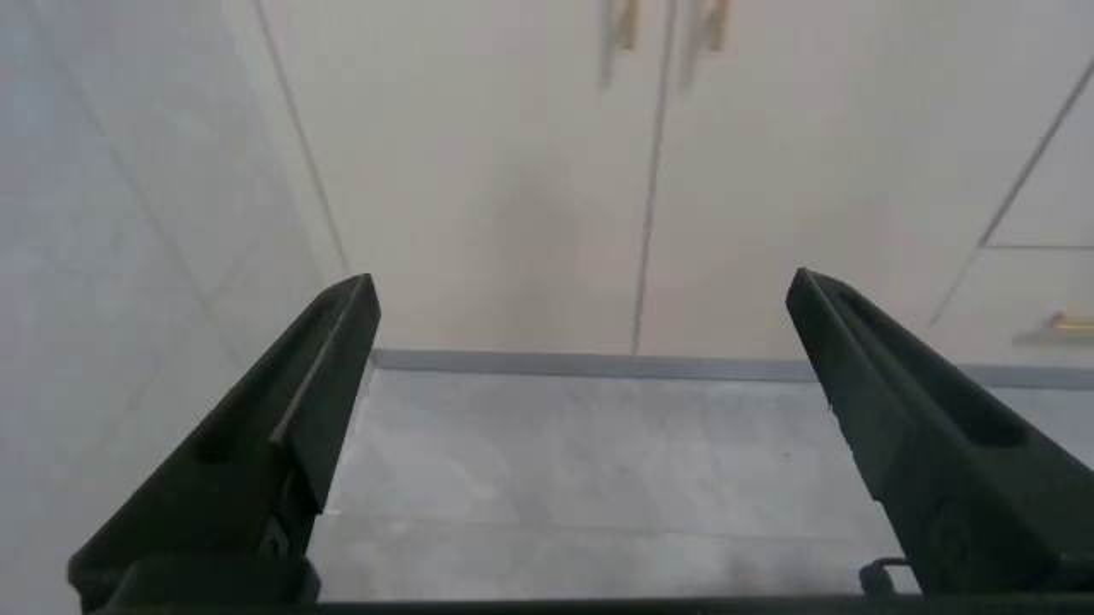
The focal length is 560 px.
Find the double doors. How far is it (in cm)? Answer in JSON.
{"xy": [511, 154], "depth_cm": 62.5}
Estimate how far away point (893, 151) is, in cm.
59.5
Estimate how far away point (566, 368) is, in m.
0.936
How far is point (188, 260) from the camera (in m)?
0.514
